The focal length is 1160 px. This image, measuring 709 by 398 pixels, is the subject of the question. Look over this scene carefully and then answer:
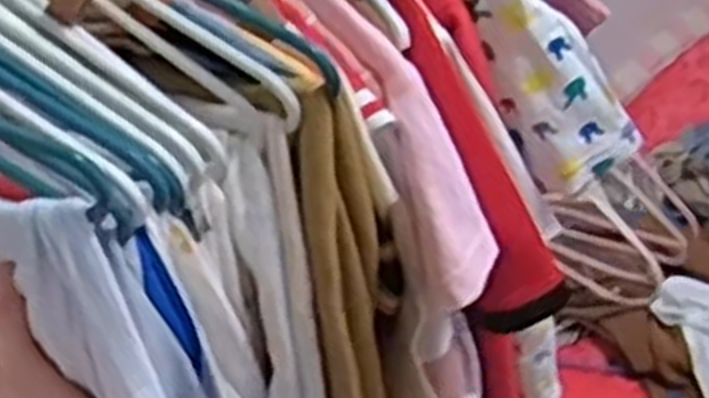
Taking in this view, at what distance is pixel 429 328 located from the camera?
61.8cm

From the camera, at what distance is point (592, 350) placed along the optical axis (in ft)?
4.593

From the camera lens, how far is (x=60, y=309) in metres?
0.469

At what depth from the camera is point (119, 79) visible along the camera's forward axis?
0.488 meters

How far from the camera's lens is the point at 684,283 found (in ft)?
4.520

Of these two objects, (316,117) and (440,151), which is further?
(440,151)

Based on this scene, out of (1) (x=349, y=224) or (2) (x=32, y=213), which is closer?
(2) (x=32, y=213)

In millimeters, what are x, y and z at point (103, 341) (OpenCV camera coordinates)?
(-94, 54, 467)

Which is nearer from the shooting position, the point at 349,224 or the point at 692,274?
the point at 349,224

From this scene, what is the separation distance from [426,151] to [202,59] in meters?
0.111

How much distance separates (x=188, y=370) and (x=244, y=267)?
0.172ft

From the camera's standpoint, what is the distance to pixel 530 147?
586 millimetres

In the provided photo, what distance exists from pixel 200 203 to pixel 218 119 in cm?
3.7

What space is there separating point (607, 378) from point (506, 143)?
865 mm

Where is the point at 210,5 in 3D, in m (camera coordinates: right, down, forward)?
(-0.059, -0.081, 0.494)

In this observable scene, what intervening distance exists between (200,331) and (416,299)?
131 millimetres

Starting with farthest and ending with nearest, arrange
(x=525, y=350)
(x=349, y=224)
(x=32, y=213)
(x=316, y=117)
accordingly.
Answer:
(x=525, y=350), (x=349, y=224), (x=316, y=117), (x=32, y=213)

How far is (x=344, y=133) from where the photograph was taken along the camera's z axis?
0.503 m

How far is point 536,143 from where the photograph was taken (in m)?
0.584

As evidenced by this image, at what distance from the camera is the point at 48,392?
20.08 inches

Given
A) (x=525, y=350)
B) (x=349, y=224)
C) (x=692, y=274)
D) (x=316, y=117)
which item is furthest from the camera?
(x=692, y=274)

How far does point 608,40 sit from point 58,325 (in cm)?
139.0

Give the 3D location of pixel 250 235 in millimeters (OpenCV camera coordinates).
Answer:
(-45, 16, 525)
